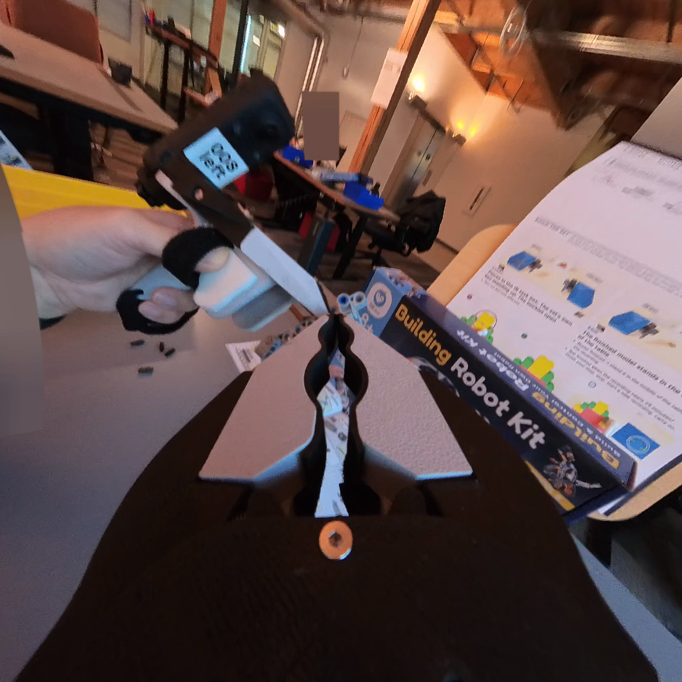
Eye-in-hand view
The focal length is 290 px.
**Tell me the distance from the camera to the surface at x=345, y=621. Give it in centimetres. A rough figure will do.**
4

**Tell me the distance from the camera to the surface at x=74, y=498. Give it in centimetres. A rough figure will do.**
26

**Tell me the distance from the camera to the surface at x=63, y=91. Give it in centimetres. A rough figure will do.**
106

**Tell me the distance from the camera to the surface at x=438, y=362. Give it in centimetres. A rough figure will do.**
32

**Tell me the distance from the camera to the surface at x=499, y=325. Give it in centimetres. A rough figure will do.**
38

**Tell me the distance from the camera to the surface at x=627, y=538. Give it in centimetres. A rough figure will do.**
157

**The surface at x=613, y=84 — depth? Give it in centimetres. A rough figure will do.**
431

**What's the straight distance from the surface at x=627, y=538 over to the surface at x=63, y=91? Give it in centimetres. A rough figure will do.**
332

